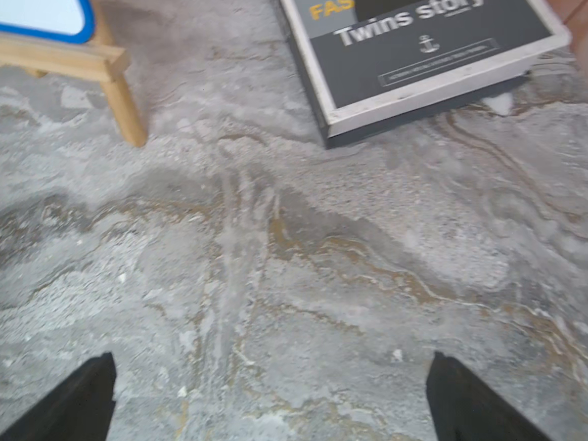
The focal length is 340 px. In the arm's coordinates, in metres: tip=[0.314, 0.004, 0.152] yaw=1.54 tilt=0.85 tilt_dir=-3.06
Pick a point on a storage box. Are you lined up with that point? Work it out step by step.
Storage box: pixel (420, 23)
Going straight down, the gripper lands at: (300, 348)
Gap right in the image ≈ 0.095 m
Gap up in the image ≈ 0.208 m
Image right, in the arm's axes = (cos(yaw), sin(yaw)) = (cos(1.54), sin(1.54)) = (0.031, 1.000)
Image up, in the arm's axes = (-sin(yaw), cos(yaw)) = (-1.000, 0.031)
Move = gap right × image right + gap up × image up = 0.095 × (0.031, 1.000) + 0.208 × (-1.000, 0.031) = (-0.205, 0.101) m
Target = tip + move = (0.314, 0.004) + (-0.205, 0.101) = (0.109, 0.105) m
Distance to move = √((-0.205)² + 0.101²) = 0.229 m
Lined up (within 0.02 m)? 0.229 ≥ 0.02, so no
